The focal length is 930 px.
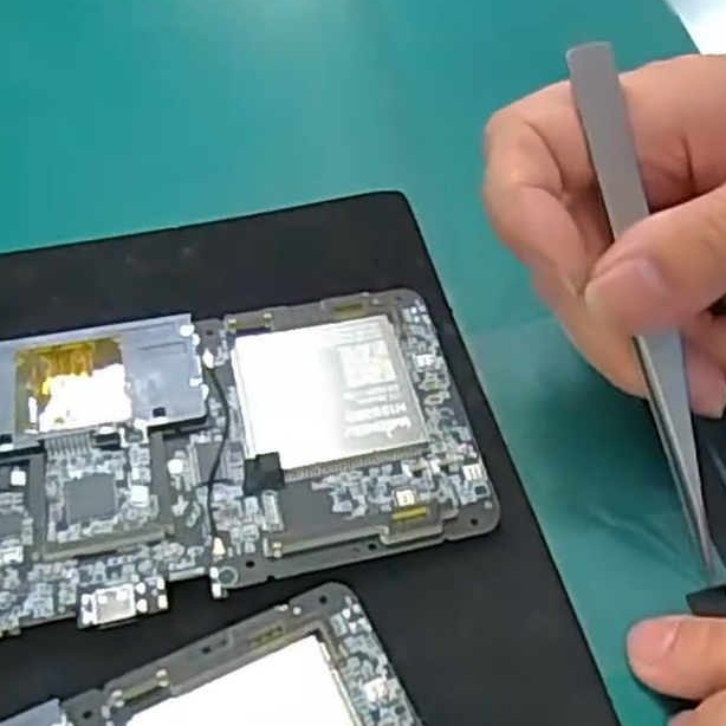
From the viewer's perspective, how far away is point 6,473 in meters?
0.216

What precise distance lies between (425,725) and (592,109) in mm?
136

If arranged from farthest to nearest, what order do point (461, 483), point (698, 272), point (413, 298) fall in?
point (413, 298)
point (461, 483)
point (698, 272)

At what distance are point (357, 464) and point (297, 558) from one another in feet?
0.087

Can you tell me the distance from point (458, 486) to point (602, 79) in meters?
0.099

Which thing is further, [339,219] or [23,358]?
[339,219]

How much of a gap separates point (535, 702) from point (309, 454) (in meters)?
0.072

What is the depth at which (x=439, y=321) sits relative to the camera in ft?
0.825

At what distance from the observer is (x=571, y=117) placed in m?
0.205

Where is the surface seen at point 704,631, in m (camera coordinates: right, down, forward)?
(0.071, 0.055, 0.196)

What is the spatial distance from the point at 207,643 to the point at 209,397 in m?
0.059

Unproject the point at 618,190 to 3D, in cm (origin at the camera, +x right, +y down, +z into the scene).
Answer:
(5.9, -4.0, 21.1)

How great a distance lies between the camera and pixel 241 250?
0.878ft

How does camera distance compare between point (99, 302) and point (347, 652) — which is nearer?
point (347, 652)

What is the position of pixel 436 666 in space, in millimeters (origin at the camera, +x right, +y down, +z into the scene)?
(16, 63, 202)

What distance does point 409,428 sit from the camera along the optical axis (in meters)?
0.226

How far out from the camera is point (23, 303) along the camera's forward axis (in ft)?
0.832

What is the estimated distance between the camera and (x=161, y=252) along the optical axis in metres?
0.268

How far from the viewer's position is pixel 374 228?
273 mm

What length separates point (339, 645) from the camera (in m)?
0.200

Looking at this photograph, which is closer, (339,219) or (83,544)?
(83,544)

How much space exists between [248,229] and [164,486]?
8.9 cm

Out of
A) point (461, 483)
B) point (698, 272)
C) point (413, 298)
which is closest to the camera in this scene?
point (698, 272)
